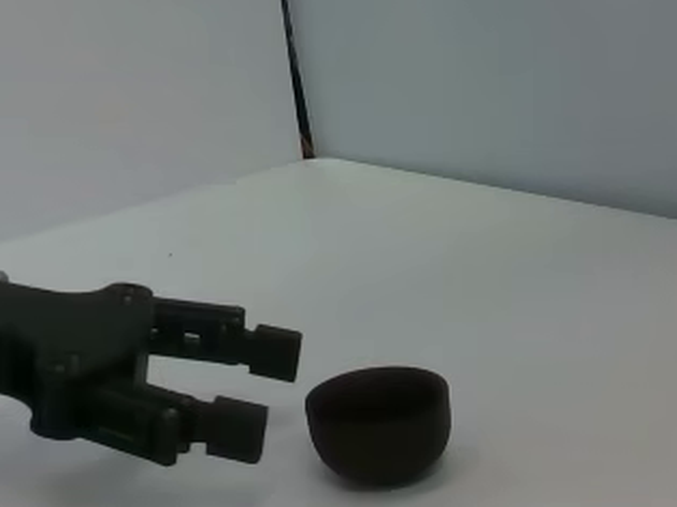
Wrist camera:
Estimate the true distance between point (471, 102) and point (630, 56). Use millimetres.
Answer: ~144 mm
depth from camera for point (194, 181)
Use millimetres.
Answer: Approximately 962 mm.
is point (151, 331) more distant from the lens than point (630, 56)
(Y/N)
Answer: N
Point (297, 443): less than 1100 mm from camera? (Y/N)
Answer: Y
